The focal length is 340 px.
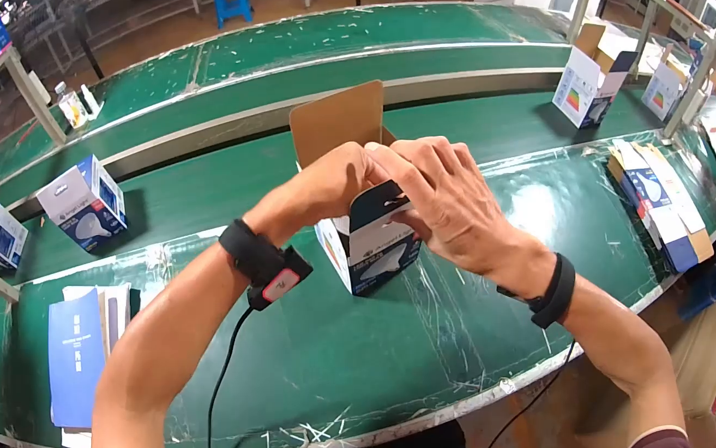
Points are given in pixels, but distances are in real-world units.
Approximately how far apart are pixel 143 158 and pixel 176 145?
0.091 meters

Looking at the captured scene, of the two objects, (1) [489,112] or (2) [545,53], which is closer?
(1) [489,112]

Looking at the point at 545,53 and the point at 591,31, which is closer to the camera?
the point at 591,31

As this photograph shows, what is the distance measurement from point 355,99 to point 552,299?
0.995 ft

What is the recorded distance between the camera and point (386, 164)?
288 mm

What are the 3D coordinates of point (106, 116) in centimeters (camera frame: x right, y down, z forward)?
(-82.8, -35.4, 83.5)

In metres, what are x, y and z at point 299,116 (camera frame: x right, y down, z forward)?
(-0.066, -0.120, 0.358)

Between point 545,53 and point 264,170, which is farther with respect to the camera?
point 545,53

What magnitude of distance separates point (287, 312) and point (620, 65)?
89.6 cm

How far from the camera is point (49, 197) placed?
0.441 meters

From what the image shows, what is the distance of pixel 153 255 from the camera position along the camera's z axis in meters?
0.559

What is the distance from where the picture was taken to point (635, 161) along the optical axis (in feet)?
2.020

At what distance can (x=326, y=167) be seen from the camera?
0.979 feet

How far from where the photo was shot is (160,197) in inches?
25.31

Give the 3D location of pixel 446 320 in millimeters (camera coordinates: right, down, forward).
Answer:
(137, 149, 492)

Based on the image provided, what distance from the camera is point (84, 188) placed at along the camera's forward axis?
1.570ft

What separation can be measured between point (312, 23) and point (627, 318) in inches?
49.00

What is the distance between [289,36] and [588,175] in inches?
39.89

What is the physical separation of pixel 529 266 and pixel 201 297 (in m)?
0.289

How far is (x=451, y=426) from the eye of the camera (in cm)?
47.9

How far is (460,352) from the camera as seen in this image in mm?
464
